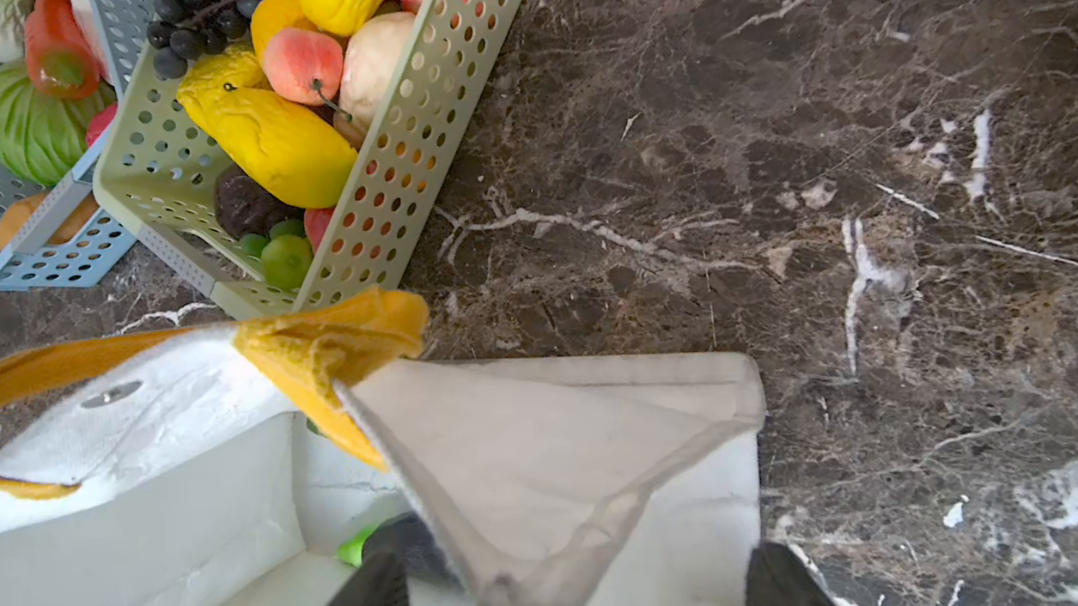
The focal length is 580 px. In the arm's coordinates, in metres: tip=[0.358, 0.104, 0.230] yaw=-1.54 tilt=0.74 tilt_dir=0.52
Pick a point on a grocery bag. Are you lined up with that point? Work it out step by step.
Grocery bag: pixel (43, 602)
Where the gripper would land if lowered straight down: (572, 578)
Gap right in the image: about -0.257 m
Gap up in the image: about -0.056 m
Image right, in the arm's axes = (cos(yaw), sin(yaw)) = (cos(-1.54), sin(-1.54)) = (0.031, -1.000)
Image up, in the arm's axes = (-sin(yaw), cos(yaw)) = (1.000, 0.031)
Move = gap right * image right + gap up * image up = -0.257 * (0.031, -1.000) + (-0.056) * (1.000, 0.031) = (-0.064, 0.255) m
Target = tip + move = (0.358, 0.104) + (-0.064, 0.255) = (0.294, 0.359) m
Distance to move = sqrt((-0.064)^2 + 0.255^2) = 0.263 m
Lined up (within 0.02 m)? 0.263 >= 0.02, so no
